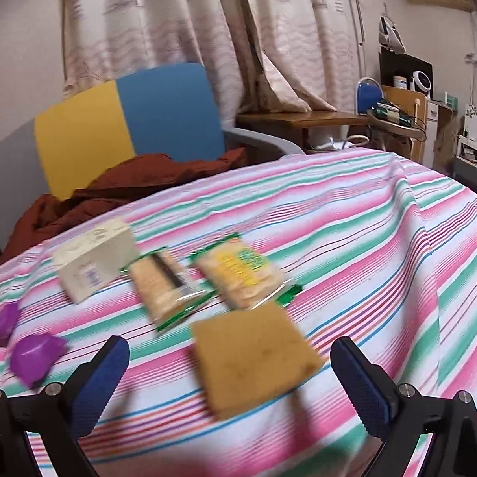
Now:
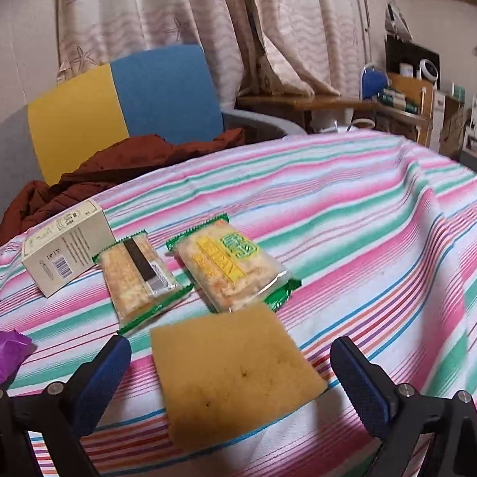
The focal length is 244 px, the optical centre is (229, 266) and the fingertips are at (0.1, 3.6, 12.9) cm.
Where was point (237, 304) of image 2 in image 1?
[253, 304]
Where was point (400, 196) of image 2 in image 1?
[388, 212]
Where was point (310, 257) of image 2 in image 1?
[310, 267]
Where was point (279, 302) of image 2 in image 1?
[286, 302]
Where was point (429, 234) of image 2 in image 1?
[410, 245]
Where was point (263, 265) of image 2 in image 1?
[271, 274]
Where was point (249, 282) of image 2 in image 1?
[261, 288]
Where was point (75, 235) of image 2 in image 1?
[106, 249]
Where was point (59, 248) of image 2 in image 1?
[90, 260]
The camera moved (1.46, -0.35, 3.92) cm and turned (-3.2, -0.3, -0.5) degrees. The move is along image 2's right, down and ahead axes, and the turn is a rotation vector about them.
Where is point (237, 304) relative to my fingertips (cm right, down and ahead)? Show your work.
Same point in image 1: (253, 304)
Lens distortion: small
With the camera's turn undone = (253, 304) rotated by (3.2, 0.3, 0.5) degrees = (254, 290)
Parallax in x = 254 − 237 = 17 px
Pixels from centre = 254 − 229 = 25 px
Depth = (focal length × move right − pixels from centre × move ahead) ÷ parallax = (244 × 1.46 − 25 × 3.92) ÷ 17 = (356.24 − 98) ÷ 17 = 258.24 ÷ 17 = 15.2 cm
Right of the camera = (x − centre x) × depth ÷ focal length = (237 − 229) × 15.2 ÷ 244 = 0.5 cm
Down from the camera = (y − centre y) × depth ÷ focal length = (304 − 266) × 15.2 ÷ 244 = 2.4 cm
From the fingertips = (right, down, depth) − fingertips = (0.5, 2.4, 15.2) − (0.1, 3.6, 12.9) = (0.4, -1.2, 2.3) cm
Would closing now pinch that exact spot? no
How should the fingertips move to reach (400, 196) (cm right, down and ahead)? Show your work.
Same point in image 1: (388, 212)
Lens distortion: too large to triangulate
Depth by eye ≈ 23.1 cm
Right of the camera ≈ 20.6 cm
Down from the camera ≈ -8.4 cm
From the fingertips = (right, down, depth) − fingertips = (20.6, -8.4, 23.1) − (0.1, 3.6, 12.9) = (20.5, -12.0, 10.2) cm
Would closing now pinch that exact spot? no
